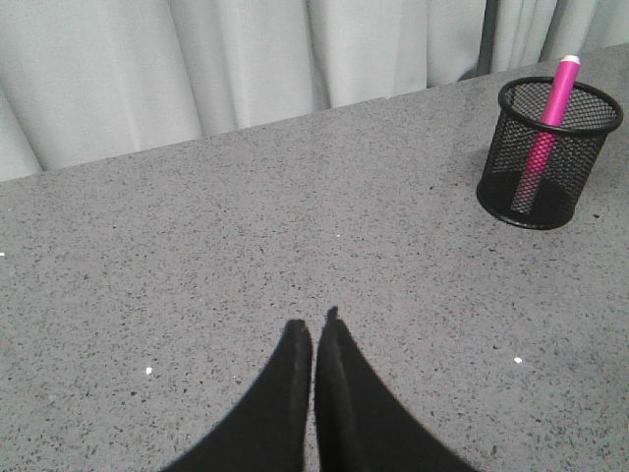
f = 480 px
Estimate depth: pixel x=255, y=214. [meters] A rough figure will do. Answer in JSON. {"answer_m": 0.42}
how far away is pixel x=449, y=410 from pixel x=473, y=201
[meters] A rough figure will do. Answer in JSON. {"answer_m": 0.20}
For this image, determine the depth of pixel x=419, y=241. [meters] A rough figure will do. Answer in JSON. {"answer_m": 0.39}
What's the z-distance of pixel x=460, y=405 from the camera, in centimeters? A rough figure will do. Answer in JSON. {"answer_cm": 29}
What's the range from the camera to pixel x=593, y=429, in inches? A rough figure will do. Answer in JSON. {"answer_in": 11}
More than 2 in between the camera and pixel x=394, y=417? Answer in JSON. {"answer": true}
